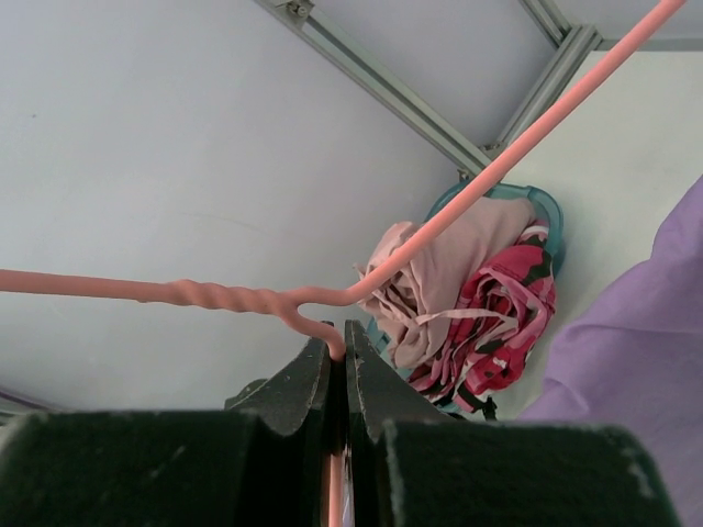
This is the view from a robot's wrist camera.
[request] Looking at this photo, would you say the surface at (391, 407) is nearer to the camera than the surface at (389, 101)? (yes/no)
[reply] Yes
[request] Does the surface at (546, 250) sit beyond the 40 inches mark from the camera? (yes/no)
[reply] No
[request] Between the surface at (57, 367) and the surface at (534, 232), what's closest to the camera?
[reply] The surface at (534, 232)
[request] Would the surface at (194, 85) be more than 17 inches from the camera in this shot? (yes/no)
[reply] Yes
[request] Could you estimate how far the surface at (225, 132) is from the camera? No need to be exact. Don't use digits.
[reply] Twenty-four inches
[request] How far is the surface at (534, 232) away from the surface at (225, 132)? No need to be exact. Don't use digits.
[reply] Eighteen inches
